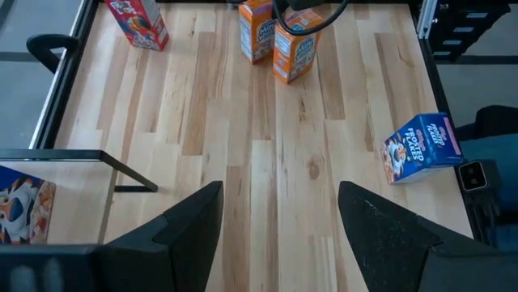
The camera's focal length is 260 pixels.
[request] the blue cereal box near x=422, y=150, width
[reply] Best guess: 7.9 cm.
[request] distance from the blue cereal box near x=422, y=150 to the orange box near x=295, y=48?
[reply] It's about 25.1 cm.
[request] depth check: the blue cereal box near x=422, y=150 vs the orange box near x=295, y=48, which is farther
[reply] The orange box, I'd say.
